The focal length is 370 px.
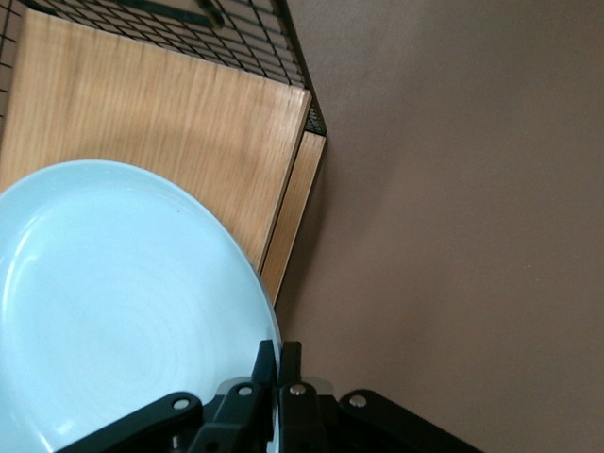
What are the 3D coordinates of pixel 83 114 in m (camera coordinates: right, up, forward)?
(-0.112, 0.058, 0.184)

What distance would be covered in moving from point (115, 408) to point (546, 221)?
1.142 feet

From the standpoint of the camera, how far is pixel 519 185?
12.45 inches

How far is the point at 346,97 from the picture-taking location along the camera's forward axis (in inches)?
12.73

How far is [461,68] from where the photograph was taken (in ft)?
1.02

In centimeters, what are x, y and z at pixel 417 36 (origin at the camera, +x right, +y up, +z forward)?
(9.7, 16.5, 31.2)

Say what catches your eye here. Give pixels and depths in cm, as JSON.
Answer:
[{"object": "plate", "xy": [105, 301], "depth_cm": 17.0}]

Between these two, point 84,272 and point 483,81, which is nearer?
point 84,272

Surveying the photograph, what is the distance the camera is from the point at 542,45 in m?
0.30

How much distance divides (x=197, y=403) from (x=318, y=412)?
0.04 m

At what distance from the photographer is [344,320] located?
347 mm

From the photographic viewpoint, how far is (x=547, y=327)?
0.33m

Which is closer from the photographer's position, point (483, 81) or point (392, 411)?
point (392, 411)

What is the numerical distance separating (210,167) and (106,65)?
0.241ft

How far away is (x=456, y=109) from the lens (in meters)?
0.32

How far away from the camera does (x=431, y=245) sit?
330 millimetres

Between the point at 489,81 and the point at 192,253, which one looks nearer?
the point at 192,253

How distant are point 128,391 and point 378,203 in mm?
240
